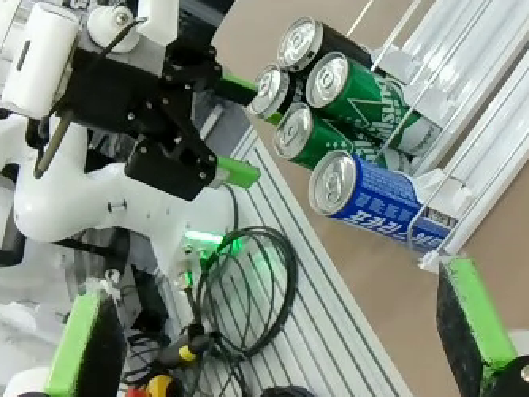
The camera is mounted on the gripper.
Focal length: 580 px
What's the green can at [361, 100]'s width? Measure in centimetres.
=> 5.4 centimetres
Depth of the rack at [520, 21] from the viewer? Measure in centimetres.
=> About 52.0 centimetres.
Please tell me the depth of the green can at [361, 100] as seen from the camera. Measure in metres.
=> 0.483 metres, roughly.
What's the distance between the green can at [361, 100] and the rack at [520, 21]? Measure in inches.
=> Roughly 7.1 inches in a straight line.
